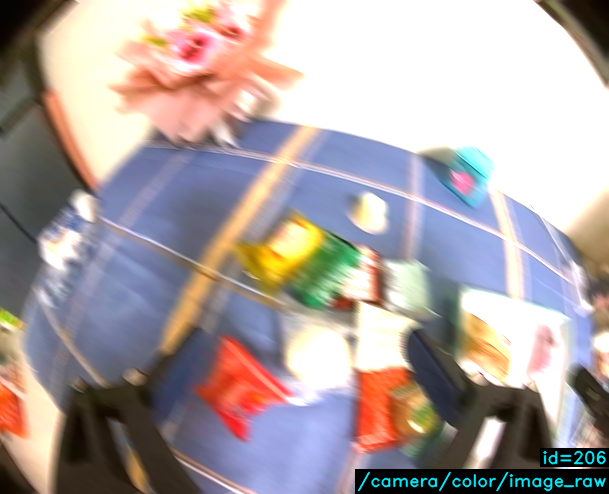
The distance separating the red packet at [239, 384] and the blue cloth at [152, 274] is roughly one hundred ninety-seven millimetres.
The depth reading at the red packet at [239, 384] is one hundred sixty-seven millimetres.
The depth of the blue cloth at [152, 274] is two hundred sixty-five millimetres.
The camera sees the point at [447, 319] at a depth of two hundred forty-one millimetres.
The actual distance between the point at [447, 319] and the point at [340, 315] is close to one hundred forty-six millimetres.
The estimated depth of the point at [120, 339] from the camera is two hundred seventeen millimetres.
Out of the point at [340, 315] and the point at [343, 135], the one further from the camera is the point at [343, 135].
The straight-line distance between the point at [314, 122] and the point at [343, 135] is seventy-three millimetres.
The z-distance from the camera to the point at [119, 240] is two hundred ninety-one millimetres.
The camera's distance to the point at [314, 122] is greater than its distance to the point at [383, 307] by two hundred six millimetres.
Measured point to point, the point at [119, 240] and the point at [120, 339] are one hundred sixty-four millimetres apart.
